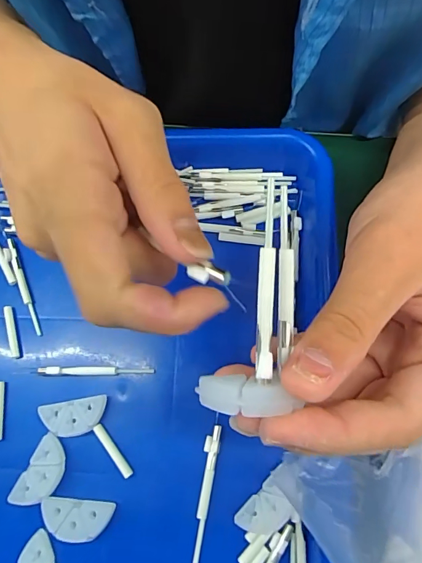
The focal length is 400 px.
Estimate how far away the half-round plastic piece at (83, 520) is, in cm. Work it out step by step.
Edges: (40, 506), (114, 513)
Actual size ~ 4.0 cm
Apparent size = sqrt((114 - 40)**2 + (513 - 506)**2) = 74 px
Depth = focal length * actual size / apparent size = 400 * 4.0 / 74 = 21.6 cm
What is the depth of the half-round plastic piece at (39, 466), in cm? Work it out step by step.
Edges: (54, 435), (12, 504)
Actual size ~ 4.5 cm
Apparent size = sqrt((54 - 12)**2 + (504 - 435)**2) = 81 px
Depth = focal length * actual size / apparent size = 400 * 4.5 / 81 = 22.2 cm
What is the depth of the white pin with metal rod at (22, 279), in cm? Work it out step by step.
Edges: (6, 235), (36, 334)
Actual size ~ 6.7 cm
Apparent size = sqrt((36 - 6)**2 + (334 - 235)**2) = 103 px
Depth = focal length * actual size / apparent size = 400 * 6.7 / 103 = 26.0 cm
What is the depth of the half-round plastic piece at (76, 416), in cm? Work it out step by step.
Edges: (38, 415), (106, 402)
Actual size ~ 4.1 cm
Apparent size = sqrt((106 - 38)**2 + (415 - 402)**2) = 69 px
Depth = focal length * actual size / apparent size = 400 * 4.1 / 69 = 23.8 cm
